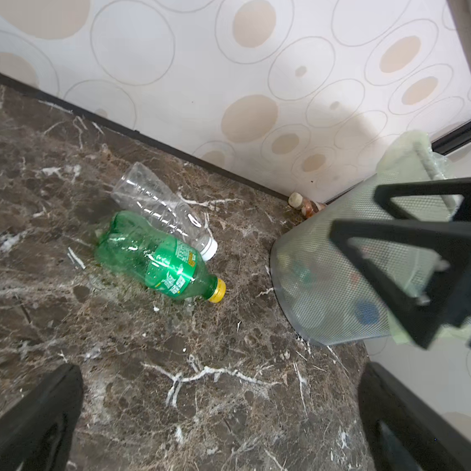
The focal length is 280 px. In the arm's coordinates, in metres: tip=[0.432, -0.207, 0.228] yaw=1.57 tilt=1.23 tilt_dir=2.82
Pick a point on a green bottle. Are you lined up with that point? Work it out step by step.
Green bottle: at (158, 259)
Spot straight below the gripper: (35, 422)
Offset right in the picture ≈ 0.058 m
Offset up in the picture ≈ 0.133 m
Picture right, in the arm's axes = (cos(yaw), sin(yaw)) = (cos(1.57), sin(1.57)) = (0.001, 1.000)
Picture up, in the arm's axes = (-sin(yaw), cos(yaw)) = (-1.000, 0.001)
Move = offset right · picture right + offset up · picture up = 0.058 · (0.001, 1.000) + 0.133 · (-1.000, 0.001) = (-0.133, 0.058) m
Goal = tip + move = (0.432, -0.207) + (-0.133, 0.058) = (0.299, -0.149) m
Length of the move = √((-0.133)² + 0.058²) = 0.145 m
Lined up (within 0.02 m)? 0.145 ≥ 0.02, so no
